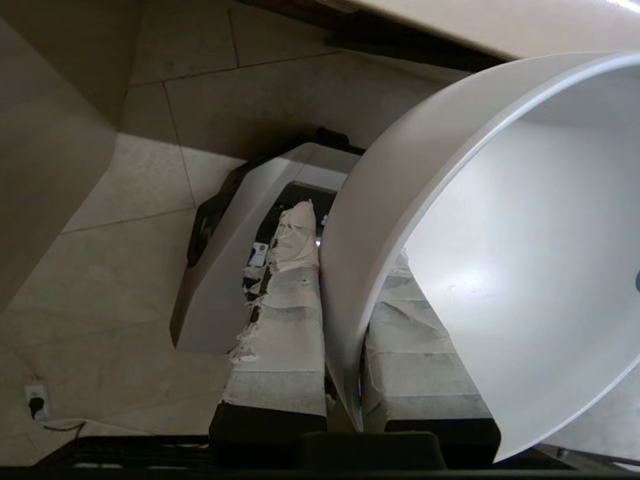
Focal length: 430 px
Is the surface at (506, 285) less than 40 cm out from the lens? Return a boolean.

true

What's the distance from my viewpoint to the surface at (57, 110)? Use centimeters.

roughly 50.9 cm

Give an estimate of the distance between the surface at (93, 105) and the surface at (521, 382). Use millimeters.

roughly 742 mm

